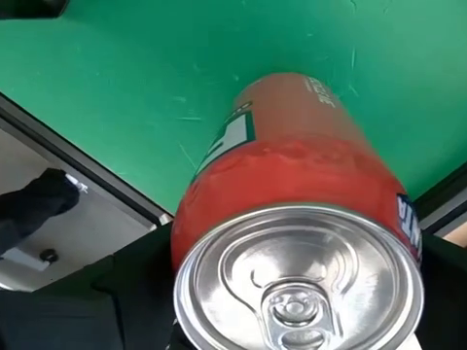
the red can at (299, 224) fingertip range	4.6 cm
